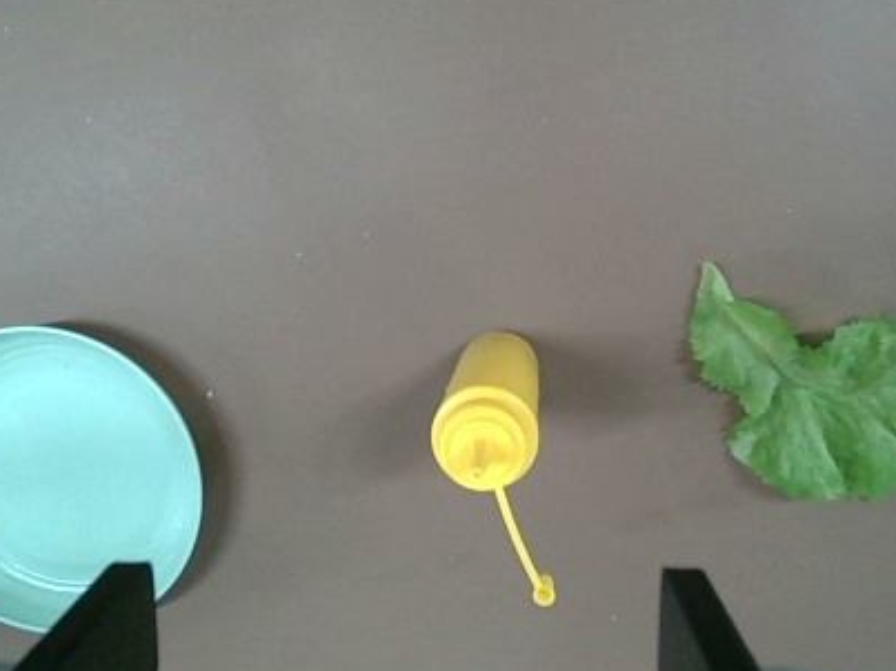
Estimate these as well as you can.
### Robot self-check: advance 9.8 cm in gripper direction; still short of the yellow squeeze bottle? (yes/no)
yes

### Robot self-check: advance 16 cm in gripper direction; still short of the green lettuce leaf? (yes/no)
yes

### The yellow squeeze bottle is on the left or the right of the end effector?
right

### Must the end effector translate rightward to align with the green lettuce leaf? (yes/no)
yes

